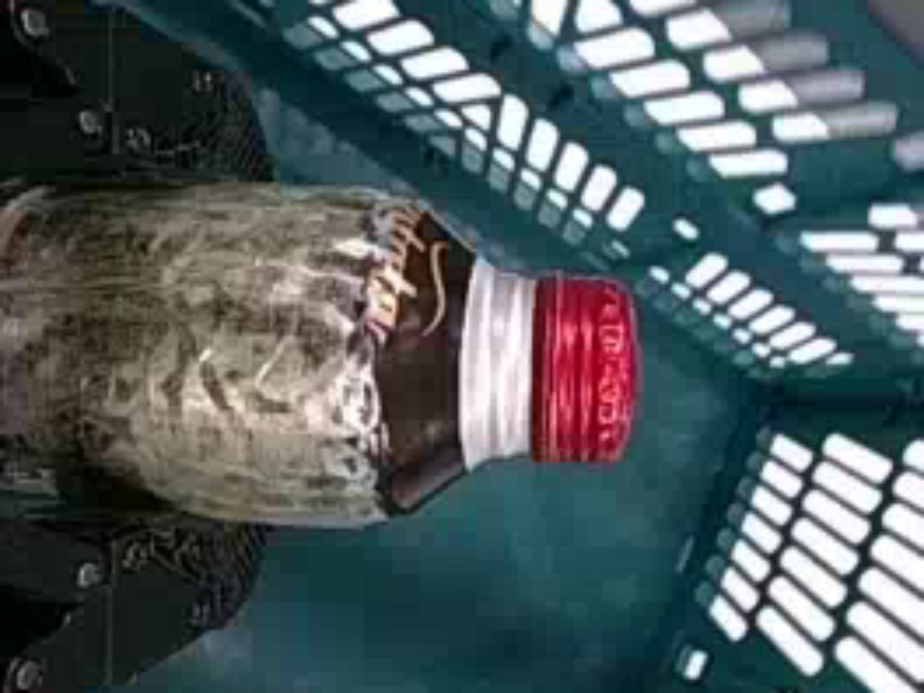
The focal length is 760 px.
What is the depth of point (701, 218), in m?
0.276
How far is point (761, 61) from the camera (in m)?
0.193
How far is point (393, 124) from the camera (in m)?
0.316
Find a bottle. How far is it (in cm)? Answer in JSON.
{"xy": [208, 351], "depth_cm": 13.0}
